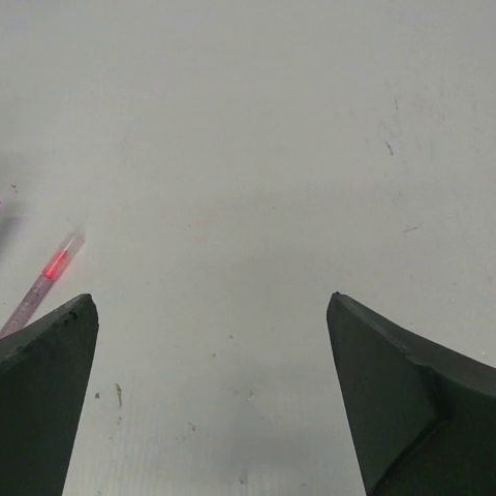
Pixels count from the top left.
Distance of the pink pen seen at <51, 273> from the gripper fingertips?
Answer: 9.2 inches.
